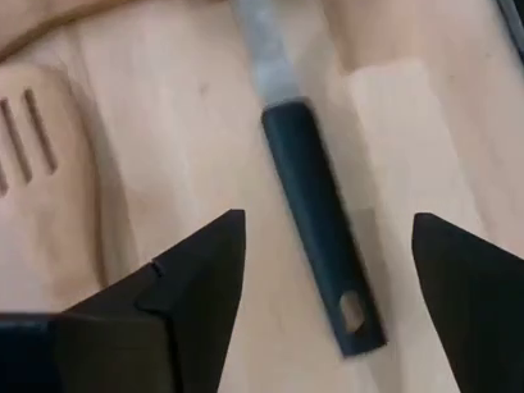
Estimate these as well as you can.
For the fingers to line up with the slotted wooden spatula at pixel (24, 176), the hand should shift 13.9 cm left.
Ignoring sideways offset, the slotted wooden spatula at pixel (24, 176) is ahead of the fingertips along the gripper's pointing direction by 8.4 cm.
